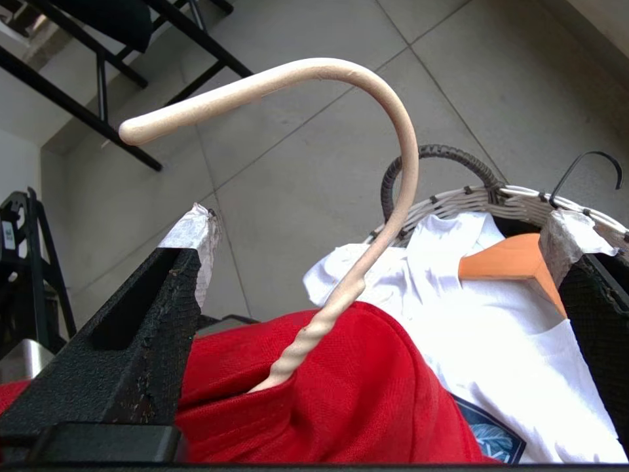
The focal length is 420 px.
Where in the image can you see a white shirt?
(502, 340)

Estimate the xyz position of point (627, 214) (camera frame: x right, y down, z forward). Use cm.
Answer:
(50.3, -3.5, 63.8)

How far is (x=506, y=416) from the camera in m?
0.341

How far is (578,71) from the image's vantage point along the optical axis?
74.6 cm

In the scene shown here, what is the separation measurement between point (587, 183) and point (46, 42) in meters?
1.483

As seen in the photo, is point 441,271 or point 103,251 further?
point 103,251

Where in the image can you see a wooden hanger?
(509, 258)

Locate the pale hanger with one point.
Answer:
[407, 164]

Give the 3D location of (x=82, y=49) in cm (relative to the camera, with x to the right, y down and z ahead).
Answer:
(-72.0, -58.1, 136.5)

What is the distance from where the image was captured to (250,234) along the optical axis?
3.473 ft

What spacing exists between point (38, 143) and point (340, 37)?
1.210 meters

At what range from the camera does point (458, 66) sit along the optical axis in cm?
88.3

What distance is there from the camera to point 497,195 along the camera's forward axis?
0.425 meters

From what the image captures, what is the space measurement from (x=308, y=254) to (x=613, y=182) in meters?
0.598

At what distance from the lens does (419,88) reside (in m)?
0.920

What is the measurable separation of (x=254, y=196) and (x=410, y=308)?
0.731 m

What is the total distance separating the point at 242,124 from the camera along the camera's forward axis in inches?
47.06

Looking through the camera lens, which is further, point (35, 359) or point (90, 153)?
point (90, 153)

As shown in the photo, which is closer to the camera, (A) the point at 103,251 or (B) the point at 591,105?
(B) the point at 591,105

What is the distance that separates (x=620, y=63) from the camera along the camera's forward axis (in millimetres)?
661
